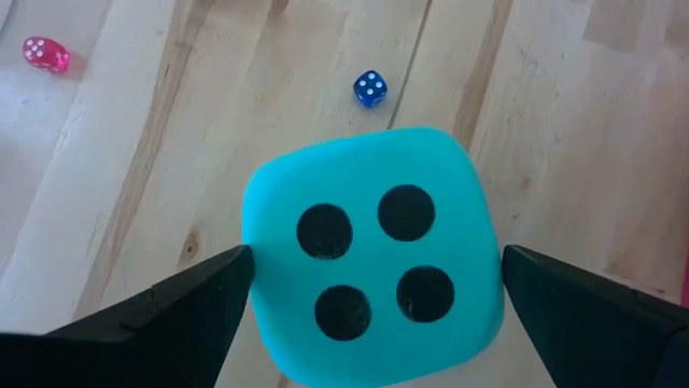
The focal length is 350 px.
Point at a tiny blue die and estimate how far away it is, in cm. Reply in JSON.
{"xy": [369, 88], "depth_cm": 18.0}
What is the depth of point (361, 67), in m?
0.194
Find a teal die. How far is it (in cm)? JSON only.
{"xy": [258, 225], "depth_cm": 11.0}
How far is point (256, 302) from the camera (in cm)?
10.8
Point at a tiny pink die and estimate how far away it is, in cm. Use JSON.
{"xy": [45, 54], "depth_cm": 18.5}
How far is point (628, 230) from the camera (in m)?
0.185
